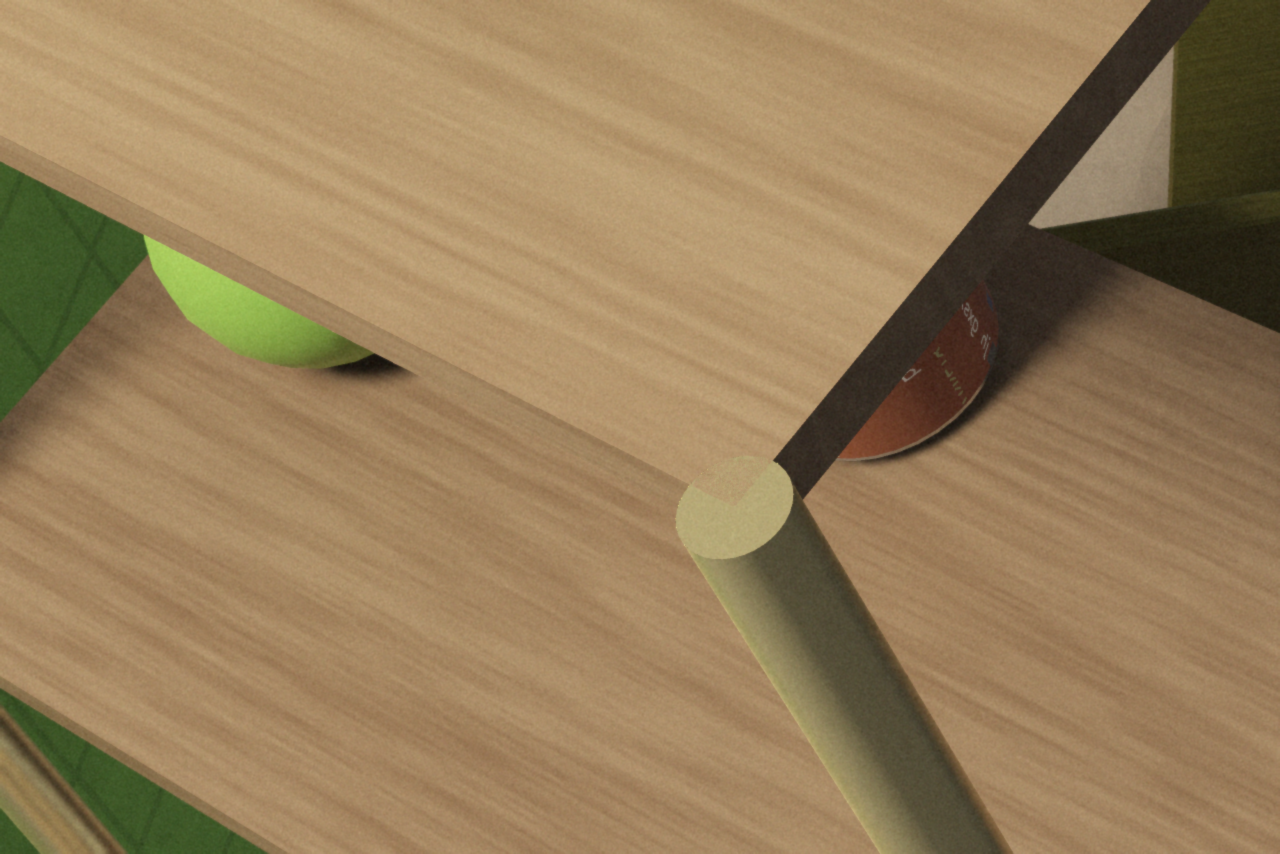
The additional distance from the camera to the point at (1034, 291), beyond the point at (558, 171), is 35.9 centimeters.
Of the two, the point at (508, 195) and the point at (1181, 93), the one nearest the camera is the point at (508, 195).
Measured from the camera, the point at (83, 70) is 72.7 centimeters away.
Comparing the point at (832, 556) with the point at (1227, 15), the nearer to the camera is the point at (832, 556).
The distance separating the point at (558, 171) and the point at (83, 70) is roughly 8.6 centimeters.
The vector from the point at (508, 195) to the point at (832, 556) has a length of 7.5 centimeters.
